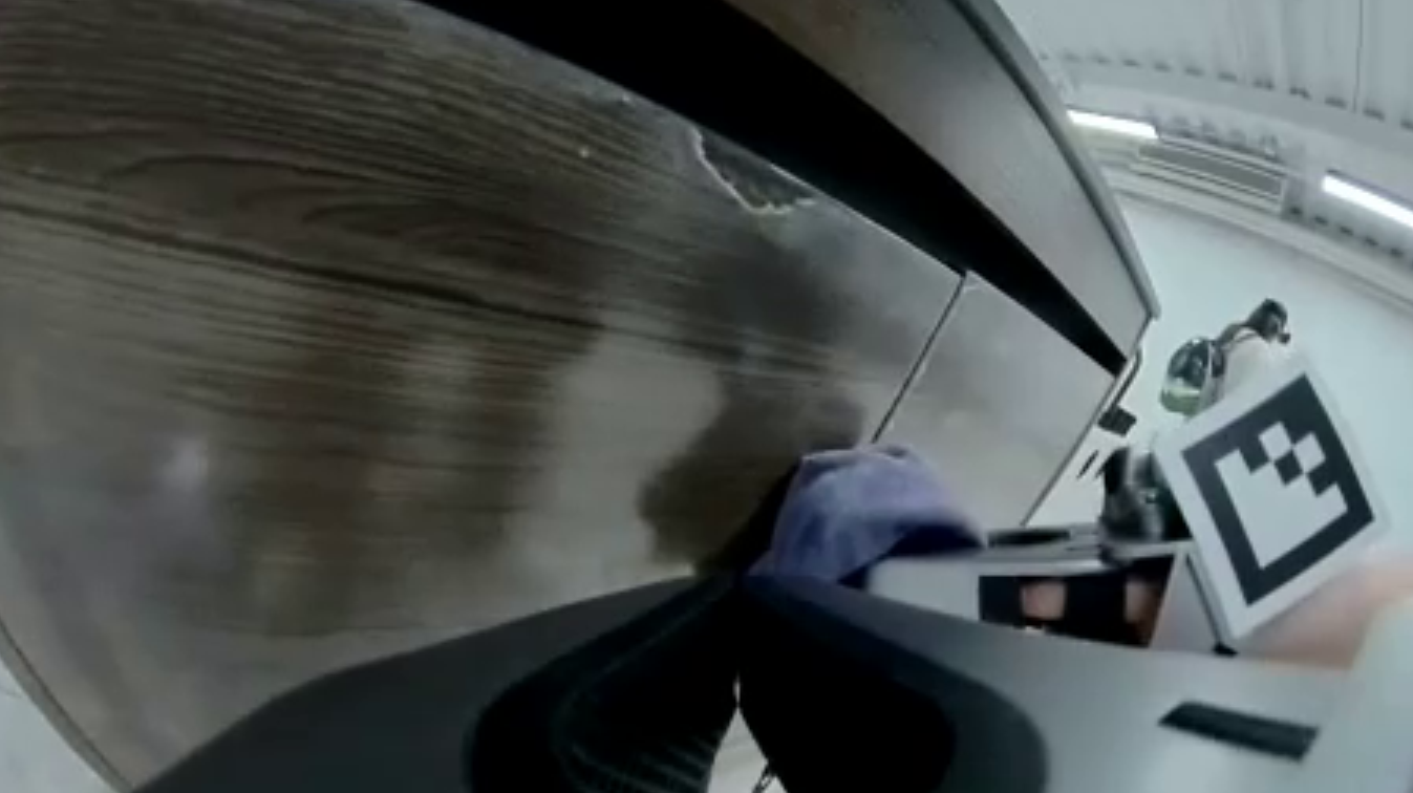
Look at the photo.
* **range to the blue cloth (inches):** 6.7
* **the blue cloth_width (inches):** 1.8
